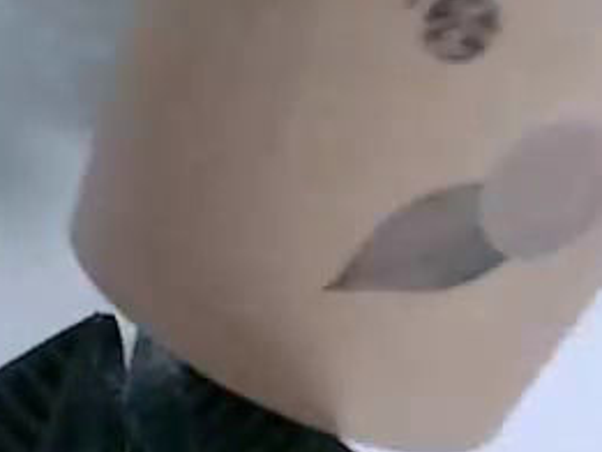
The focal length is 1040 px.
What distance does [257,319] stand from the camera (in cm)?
11.9

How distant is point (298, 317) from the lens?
0.388ft

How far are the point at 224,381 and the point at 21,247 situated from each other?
0.068 m

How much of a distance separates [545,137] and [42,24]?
85 millimetres

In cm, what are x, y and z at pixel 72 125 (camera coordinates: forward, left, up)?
(16.8, 3.7, 1.6)

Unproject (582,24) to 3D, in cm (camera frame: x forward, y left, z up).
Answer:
(10.4, -2.6, 1.9)

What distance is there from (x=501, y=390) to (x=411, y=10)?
5.0 centimetres

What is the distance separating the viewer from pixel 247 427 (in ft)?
0.379

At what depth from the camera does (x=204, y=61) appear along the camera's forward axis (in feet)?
0.370

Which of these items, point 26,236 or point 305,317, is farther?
point 26,236

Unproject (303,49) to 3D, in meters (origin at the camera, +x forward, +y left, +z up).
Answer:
(0.107, 0.000, 0.018)

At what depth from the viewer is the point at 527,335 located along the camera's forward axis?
126 mm

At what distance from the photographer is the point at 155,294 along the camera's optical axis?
12.2 cm

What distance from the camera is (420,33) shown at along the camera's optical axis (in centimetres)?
10.5

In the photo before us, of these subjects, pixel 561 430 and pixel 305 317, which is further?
pixel 561 430

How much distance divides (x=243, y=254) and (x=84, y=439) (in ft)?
0.095

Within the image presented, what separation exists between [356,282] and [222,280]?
1.5 centimetres

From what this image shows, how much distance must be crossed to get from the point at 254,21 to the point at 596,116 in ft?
0.115

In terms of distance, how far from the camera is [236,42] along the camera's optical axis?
0.110 metres

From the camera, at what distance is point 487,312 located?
0.397 ft

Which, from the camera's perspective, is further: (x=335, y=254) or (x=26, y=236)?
(x=26, y=236)
